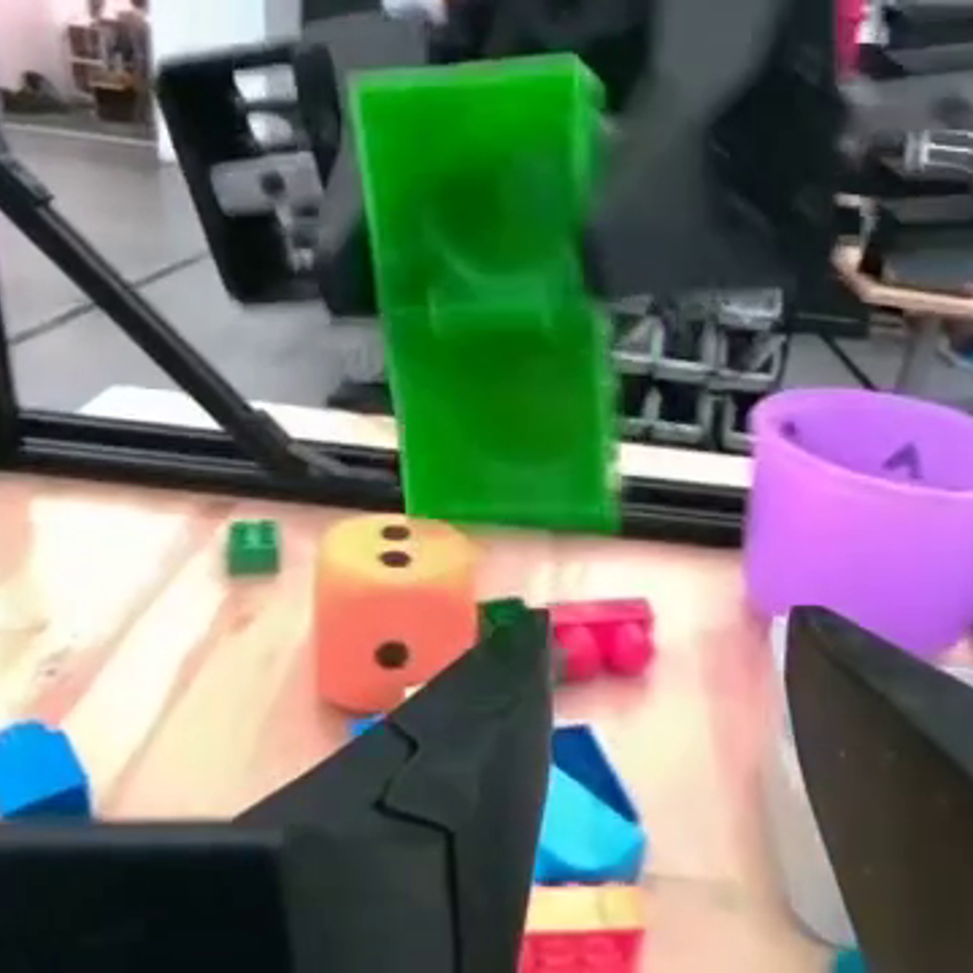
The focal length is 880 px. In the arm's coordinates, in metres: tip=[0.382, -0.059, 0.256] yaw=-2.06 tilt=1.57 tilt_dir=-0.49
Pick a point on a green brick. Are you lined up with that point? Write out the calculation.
Green brick: at (490, 301)
Spot straight below the gripper: below the image
Gap right in the image ~ -0.029 m
Gap up in the image ~ 0.037 m
Image right, in the arm's axes = (cos(yaw), sin(yaw)) = (cos(-2.06), sin(-2.06)) = (-0.470, -0.883)
Image up, in the arm's axes = (-sin(yaw), cos(yaw)) = (0.883, -0.470)
Move = gap right * image right + gap up * image up = -0.029 * (-0.470, -0.883) + 0.037 * (0.883, -0.470) = (0.046, 0.008) m
Goal = tip + move = (0.382, -0.059) + (0.046, 0.008) = (0.428, -0.051) m
Distance to move = sqrt(0.046**2 + 0.008**2) = 0.047 m
Lined up (within 0.02 m)? 0.047 >= 0.02, so no
